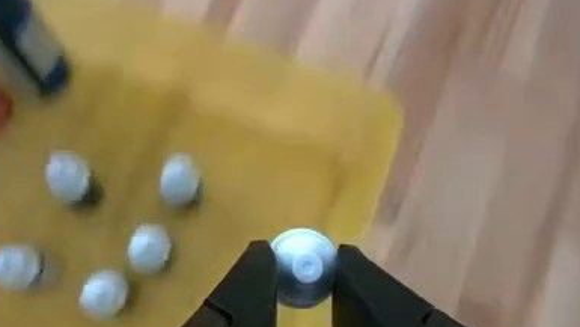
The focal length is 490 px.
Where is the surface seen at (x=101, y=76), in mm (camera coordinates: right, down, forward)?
(-108, -50, 278)

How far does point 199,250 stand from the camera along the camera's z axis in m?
0.25

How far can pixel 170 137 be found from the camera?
271 millimetres

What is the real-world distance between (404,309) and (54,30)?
27.9 cm

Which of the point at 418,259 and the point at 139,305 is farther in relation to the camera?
the point at 418,259

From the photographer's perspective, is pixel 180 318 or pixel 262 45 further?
pixel 262 45

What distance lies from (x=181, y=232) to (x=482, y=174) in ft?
0.57

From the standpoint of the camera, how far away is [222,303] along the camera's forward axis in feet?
0.25

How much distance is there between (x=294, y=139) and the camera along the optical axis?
27.8cm

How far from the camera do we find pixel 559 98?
0.30 m

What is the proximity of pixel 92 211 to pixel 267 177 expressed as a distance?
3.75 inches

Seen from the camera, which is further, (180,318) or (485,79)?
(485,79)

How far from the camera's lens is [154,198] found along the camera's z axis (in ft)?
0.85

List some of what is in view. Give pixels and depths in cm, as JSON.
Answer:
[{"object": "bottle", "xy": [303, 268], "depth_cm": 9.9}]

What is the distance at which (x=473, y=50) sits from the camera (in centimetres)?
30.8

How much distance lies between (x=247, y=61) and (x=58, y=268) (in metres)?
0.15

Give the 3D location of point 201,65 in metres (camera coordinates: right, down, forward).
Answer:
(-0.052, -0.057, 0.287)

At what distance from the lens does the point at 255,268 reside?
3.60 inches
